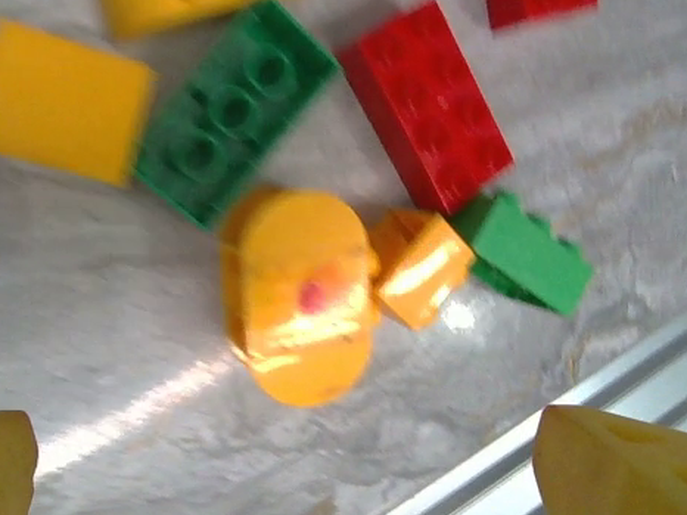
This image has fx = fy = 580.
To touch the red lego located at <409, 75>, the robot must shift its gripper 4.0 cm right, 3.5 cm up and 11.7 cm forward.
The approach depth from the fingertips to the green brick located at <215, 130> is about 9.7 cm.
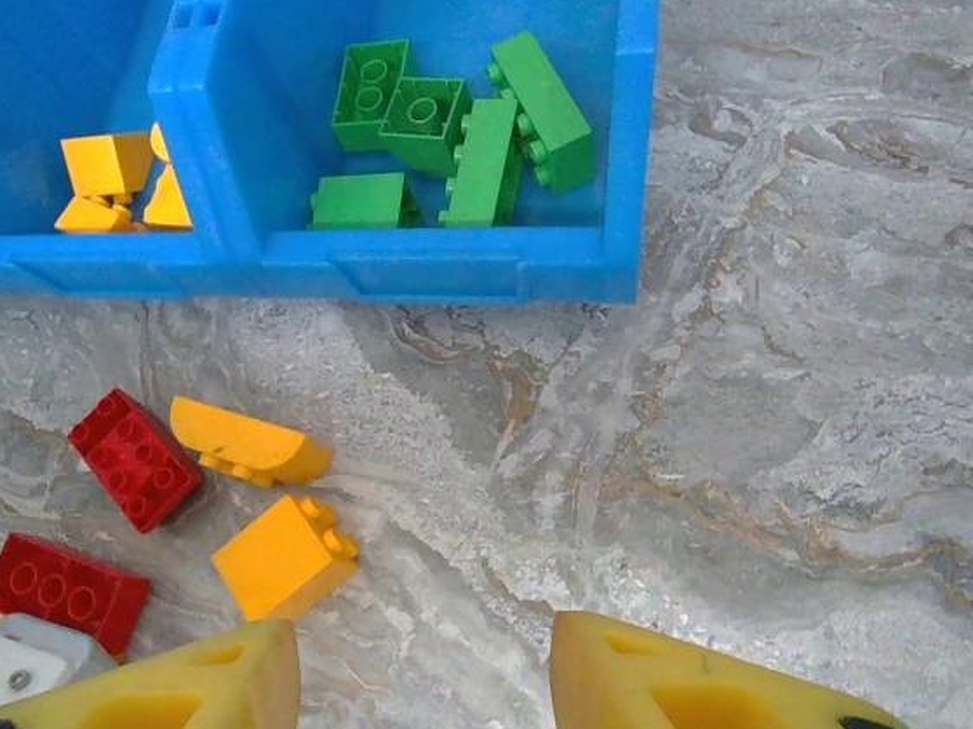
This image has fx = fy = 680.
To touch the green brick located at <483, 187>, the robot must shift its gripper 2.6 cm right, 3.0 cm up and 21.3 cm forward.
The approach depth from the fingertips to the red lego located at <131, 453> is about 18.4 cm.
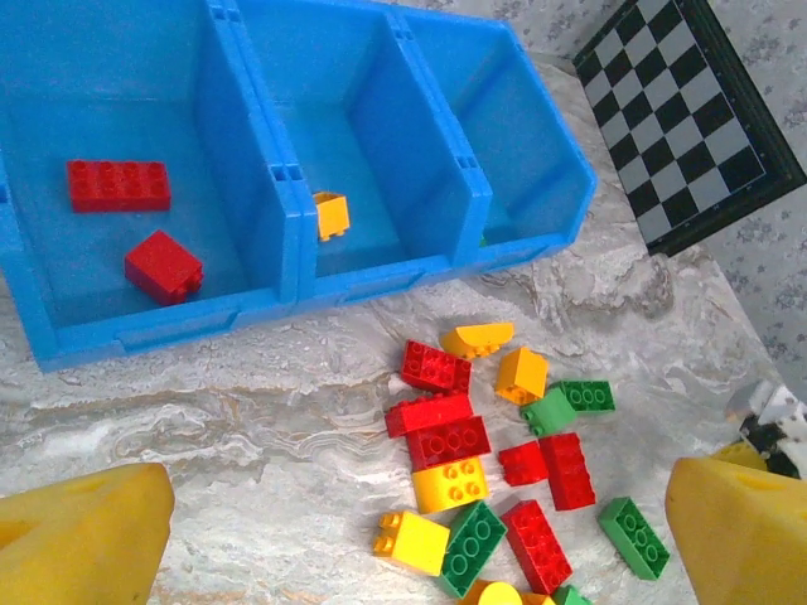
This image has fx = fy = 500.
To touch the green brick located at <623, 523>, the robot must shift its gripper 18.6 cm right, 29.4 cm down and 24.3 cm forward.
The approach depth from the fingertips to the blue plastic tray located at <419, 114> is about 38.2 cm.
